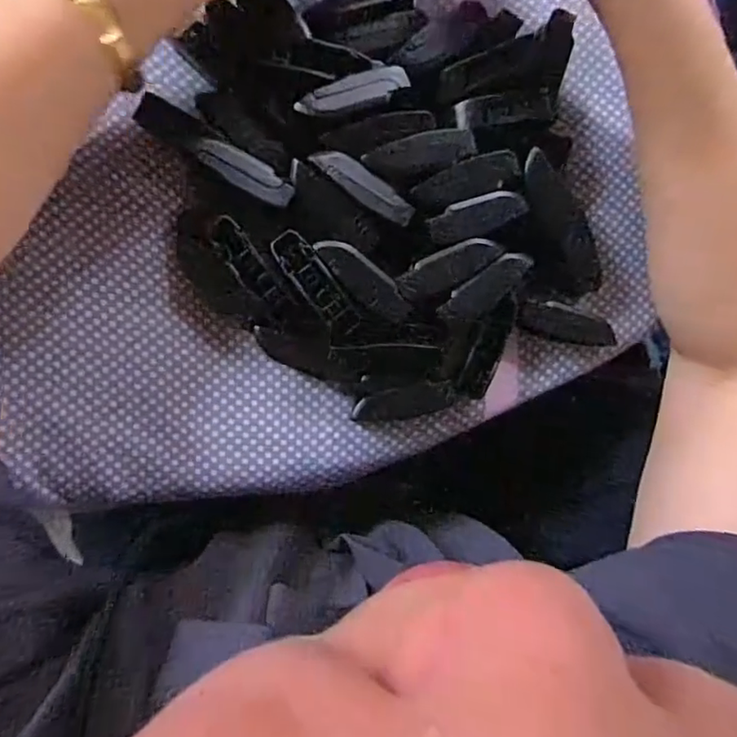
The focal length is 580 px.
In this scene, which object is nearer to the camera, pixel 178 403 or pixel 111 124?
pixel 111 124

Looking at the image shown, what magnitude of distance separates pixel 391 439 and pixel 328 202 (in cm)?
12.8

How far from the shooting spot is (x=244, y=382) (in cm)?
30.2

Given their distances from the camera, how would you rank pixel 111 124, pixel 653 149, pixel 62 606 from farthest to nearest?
pixel 653 149, pixel 111 124, pixel 62 606

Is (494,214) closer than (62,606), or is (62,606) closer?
(62,606)

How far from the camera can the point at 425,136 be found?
275 millimetres

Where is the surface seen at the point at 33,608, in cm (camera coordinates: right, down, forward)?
(-12.1, 8.7, 20.8)

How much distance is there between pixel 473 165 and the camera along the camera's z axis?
27.8 centimetres

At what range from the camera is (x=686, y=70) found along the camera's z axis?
26.4cm

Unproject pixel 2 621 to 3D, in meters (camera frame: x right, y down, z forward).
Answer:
(-0.126, 0.087, 0.199)

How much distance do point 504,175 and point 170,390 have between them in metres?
0.20

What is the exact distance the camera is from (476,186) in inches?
11.00

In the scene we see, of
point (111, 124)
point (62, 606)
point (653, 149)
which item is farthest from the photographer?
point (653, 149)

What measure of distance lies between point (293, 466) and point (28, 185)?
0.18 metres

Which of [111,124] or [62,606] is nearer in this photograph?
[62,606]

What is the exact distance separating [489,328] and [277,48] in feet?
0.56

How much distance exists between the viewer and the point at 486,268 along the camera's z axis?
0.28 m

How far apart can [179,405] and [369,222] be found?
134 mm

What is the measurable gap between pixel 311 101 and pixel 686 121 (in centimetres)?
18.1

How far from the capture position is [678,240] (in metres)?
0.30

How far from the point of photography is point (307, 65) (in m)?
0.27

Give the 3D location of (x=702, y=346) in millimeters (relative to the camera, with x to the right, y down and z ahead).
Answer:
(181, -12, 311)

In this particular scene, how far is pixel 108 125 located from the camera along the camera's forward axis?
25.6 centimetres
